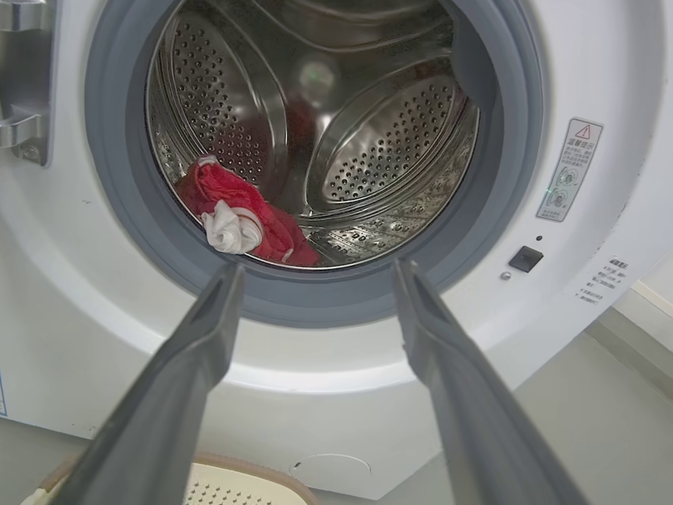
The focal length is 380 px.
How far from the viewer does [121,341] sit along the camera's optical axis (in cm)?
36.3

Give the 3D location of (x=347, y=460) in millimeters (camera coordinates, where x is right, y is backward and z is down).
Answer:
(15, -501, 278)

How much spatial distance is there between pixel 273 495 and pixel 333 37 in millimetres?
629

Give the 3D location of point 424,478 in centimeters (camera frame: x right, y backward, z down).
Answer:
(15.6, -67.1, 40.4)

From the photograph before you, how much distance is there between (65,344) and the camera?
0.37 meters

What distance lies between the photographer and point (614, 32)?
9.32 inches

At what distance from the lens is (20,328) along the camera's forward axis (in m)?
0.35

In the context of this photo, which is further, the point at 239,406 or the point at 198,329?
the point at 239,406

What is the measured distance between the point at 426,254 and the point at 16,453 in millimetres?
556

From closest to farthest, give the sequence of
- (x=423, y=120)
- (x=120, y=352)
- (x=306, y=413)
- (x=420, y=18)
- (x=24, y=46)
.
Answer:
(x=24, y=46)
(x=120, y=352)
(x=306, y=413)
(x=420, y=18)
(x=423, y=120)

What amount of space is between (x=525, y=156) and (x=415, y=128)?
40.5 cm

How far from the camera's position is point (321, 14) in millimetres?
547

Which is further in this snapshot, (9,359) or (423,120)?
(423,120)

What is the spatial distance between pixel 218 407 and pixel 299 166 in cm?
42.9

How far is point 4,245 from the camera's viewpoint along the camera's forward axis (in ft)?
0.98

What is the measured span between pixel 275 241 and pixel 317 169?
0.23 metres

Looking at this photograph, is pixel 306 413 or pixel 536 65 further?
pixel 306 413

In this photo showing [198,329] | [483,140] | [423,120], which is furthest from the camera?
[423,120]

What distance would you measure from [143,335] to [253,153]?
0.40 m

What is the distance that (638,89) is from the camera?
25.2cm

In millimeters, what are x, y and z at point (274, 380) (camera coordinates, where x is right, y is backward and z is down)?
(-68, -413, 141)

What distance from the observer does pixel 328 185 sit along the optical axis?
71.1 cm

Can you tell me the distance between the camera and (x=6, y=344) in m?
0.37
